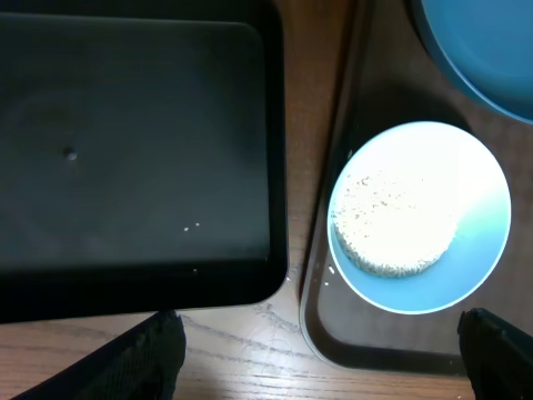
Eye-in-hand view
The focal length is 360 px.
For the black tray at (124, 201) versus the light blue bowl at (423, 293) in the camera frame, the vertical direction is up.
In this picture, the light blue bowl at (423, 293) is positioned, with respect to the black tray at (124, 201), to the right.
